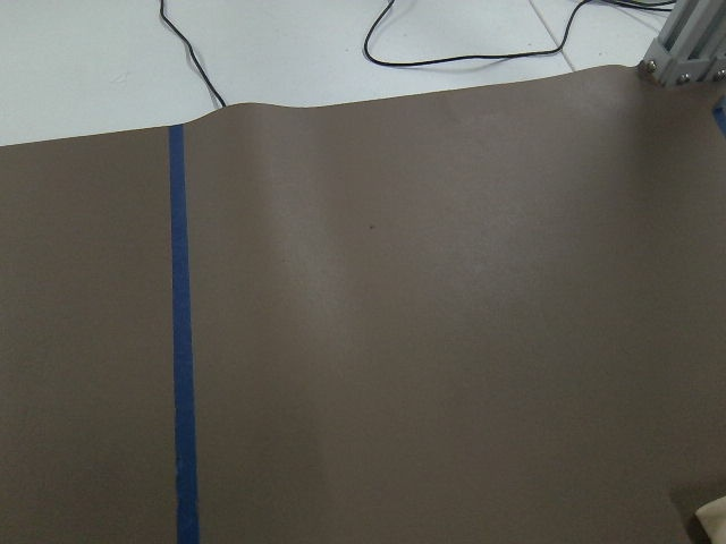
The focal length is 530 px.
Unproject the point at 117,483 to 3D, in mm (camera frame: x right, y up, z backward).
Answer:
(-120, -101, -256)

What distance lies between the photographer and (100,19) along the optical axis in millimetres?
612

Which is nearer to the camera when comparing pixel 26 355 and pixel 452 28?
pixel 26 355

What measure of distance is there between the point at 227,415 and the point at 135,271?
109mm

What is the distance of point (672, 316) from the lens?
0.308 meters

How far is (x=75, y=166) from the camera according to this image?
36.0cm

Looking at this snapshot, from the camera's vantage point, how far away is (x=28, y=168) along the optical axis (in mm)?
358

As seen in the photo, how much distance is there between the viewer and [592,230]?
340 mm

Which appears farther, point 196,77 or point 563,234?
point 196,77

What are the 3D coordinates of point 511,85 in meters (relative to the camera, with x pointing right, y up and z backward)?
(0.114, 0.147, -0.410)

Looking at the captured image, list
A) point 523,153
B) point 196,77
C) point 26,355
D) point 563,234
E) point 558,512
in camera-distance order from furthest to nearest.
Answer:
point 196,77, point 523,153, point 563,234, point 26,355, point 558,512

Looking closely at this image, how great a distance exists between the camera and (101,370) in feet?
0.935

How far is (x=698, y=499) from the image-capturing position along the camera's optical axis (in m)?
0.256

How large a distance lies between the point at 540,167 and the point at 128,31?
0.501 m

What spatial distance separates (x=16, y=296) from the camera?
30.7 cm

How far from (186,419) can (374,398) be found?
0.321 feet

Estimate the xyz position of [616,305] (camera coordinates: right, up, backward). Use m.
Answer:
(0.149, -0.018, -0.312)

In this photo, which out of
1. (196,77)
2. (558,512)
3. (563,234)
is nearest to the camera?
(558,512)

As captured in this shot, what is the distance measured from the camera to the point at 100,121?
0.528 meters

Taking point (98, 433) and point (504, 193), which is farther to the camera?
point (504, 193)

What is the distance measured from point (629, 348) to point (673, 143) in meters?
0.177

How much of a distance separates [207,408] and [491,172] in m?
0.237

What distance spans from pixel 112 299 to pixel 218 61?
369 mm
